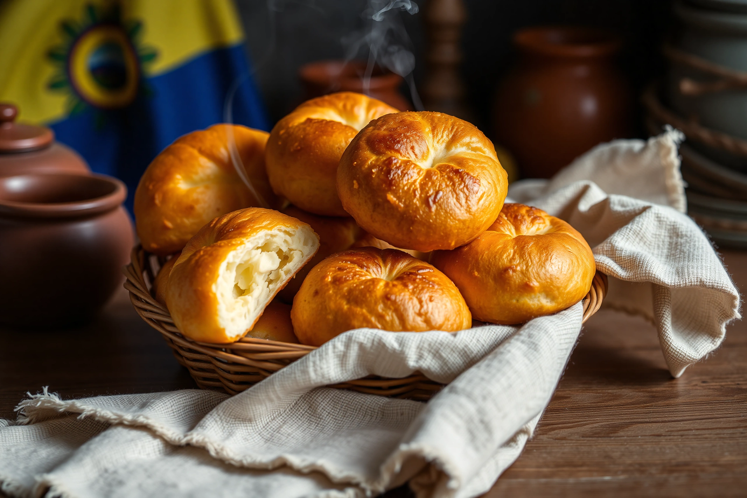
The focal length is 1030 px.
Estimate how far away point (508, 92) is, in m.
1.071
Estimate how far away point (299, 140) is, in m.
0.643
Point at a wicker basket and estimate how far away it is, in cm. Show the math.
Position in the image: (266, 354)
Opposite edges: (135, 309), (583, 320)
Size in the image = √((583 - 135)² + (320 - 309)²) = 448 px
Real size ≈ 25.9 cm
Distance from the camera = focal length × real size / size in the image = 1030 × 25.9 / 448 = 59.5 cm
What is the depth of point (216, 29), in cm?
112.7
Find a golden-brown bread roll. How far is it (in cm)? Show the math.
Position in the image: (375, 296)
Opposite edges: (293, 299), (461, 295)
Size in the image = √((461 - 293)² + (299 - 295)²) = 168 px
Real size ≈ 9.4 cm
Distance from the camera = focal length × real size / size in the image = 1030 × 9.4 / 168 = 57.6 cm
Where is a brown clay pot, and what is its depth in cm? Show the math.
Position in the image: (560, 98)
Opposite edges: (521, 172), (598, 31)
Size in the image = √((598 - 521)² + (172 - 31)²) = 161 px
Real size ≈ 16.3 cm
Distance from the camera = focal length × real size / size in the image = 1030 × 16.3 / 161 = 104.3 cm
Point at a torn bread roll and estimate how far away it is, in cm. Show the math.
Position in the image: (236, 272)
Opposite edges: (175, 324), (297, 219)
Size in the image = √((297 - 175)² + (324 - 219)²) = 161 px
Real size ≈ 9.2 cm
Distance from the camera = focal length × real size / size in the image = 1030 × 9.2 / 161 = 58.9 cm
